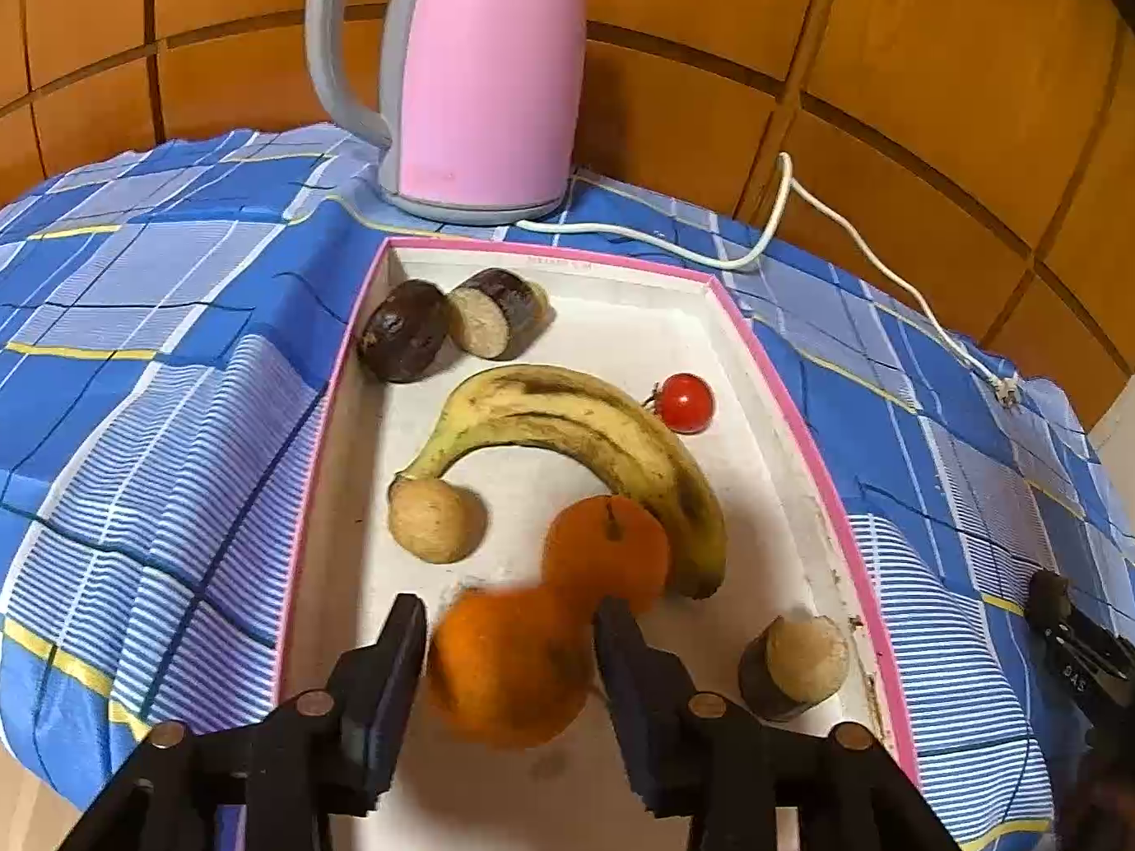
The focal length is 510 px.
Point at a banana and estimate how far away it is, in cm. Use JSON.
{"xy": [595, 436], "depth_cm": 18.0}
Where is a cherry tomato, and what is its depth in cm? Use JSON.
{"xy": [686, 403], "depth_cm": 20.4}
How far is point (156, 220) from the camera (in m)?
0.306
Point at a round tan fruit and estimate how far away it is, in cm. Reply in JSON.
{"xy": [434, 520], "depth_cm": 15.0}
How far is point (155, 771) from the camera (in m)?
0.052
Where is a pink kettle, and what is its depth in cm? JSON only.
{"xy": [484, 58], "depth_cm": 22.7}
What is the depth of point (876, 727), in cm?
12.4
